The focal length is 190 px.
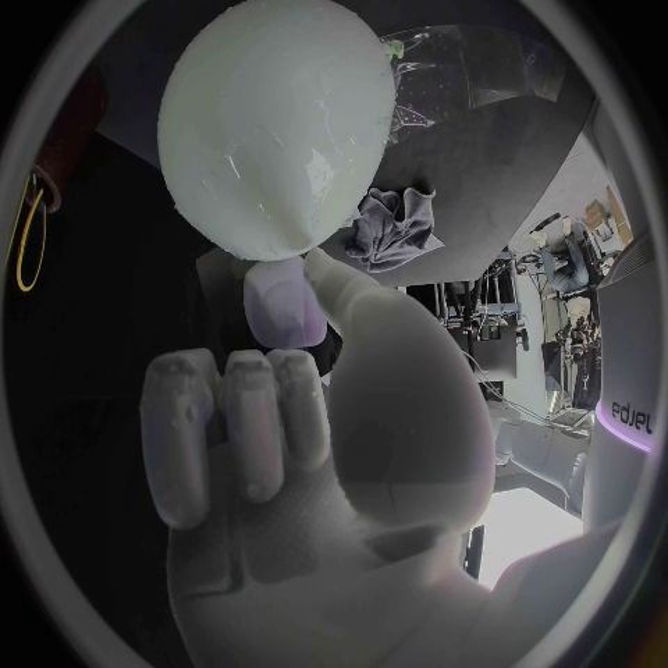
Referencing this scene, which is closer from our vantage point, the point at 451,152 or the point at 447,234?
the point at 451,152

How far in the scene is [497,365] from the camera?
1059 millimetres

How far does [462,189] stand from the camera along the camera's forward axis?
236mm

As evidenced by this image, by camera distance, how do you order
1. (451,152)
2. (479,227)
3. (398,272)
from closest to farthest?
(451,152) < (479,227) < (398,272)

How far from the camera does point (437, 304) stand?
152.8cm

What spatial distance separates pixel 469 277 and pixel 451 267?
0.119 metres

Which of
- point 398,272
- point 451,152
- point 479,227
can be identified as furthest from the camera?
point 398,272

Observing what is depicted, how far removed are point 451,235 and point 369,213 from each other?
20.9 centimetres

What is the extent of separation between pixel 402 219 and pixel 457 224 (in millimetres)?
162

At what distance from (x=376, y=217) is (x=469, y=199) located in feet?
0.595

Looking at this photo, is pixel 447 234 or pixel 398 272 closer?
pixel 447 234

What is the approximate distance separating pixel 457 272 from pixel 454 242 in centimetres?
16.9

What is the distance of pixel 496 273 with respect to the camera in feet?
3.840

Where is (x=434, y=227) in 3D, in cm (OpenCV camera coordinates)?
(22.6, -18.3, 34.2)

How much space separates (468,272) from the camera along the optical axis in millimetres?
497

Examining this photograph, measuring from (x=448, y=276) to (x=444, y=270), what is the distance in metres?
0.049

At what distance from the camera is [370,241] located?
0.384m

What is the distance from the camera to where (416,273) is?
55.0 cm

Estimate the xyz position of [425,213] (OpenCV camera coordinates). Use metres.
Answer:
(0.180, -0.181, 0.299)

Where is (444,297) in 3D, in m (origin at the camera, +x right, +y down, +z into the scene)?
(0.853, -0.217, 1.228)

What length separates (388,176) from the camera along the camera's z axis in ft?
0.791

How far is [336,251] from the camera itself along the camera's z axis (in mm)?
444
